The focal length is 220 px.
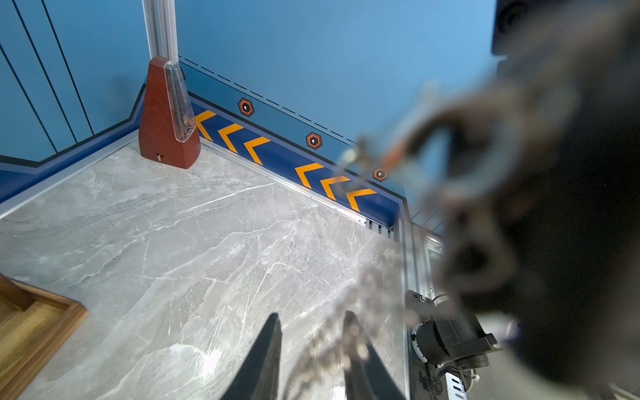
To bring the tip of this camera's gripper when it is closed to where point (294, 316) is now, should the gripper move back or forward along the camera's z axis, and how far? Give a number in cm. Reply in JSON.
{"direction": "forward", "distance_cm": 30.0}

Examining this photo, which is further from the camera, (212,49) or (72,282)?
(212,49)

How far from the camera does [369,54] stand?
445 mm

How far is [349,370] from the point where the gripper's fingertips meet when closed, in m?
0.021

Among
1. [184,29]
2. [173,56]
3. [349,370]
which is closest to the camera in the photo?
[349,370]

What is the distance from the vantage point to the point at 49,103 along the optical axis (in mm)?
388

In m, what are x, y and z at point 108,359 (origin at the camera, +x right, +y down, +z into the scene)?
(-0.262, 0.197, 0.287)

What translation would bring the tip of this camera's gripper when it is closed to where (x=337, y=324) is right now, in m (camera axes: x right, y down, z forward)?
(0.045, 0.170, 0.315)

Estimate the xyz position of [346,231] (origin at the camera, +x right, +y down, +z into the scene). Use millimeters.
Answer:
(85, 82, 565)

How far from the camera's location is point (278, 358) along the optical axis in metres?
0.081

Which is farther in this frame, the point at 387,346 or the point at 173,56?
the point at 173,56

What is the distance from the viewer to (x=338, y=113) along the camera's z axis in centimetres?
52.9

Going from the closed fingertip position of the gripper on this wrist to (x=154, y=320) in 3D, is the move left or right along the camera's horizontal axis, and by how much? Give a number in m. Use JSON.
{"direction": "left", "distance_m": 0.232}

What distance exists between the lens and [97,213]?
0.397 meters

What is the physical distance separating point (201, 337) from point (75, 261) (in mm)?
223

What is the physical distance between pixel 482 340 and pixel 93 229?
24.85 inches

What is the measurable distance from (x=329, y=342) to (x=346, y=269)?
5.69 inches

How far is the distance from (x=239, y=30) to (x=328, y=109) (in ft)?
0.811

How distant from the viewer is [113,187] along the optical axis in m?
0.437

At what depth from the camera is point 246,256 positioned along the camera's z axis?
0.435m

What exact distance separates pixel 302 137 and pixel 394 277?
1.298 feet

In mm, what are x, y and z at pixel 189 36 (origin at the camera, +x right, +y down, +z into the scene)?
(-283, -345, 516)

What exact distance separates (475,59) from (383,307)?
476 mm

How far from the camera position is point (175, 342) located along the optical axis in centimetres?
32.0

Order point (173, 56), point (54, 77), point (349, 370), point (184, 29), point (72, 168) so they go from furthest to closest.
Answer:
1. point (173, 56)
2. point (184, 29)
3. point (72, 168)
4. point (54, 77)
5. point (349, 370)

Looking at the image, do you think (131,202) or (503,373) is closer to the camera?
(131,202)

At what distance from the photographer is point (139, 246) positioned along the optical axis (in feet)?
1.259
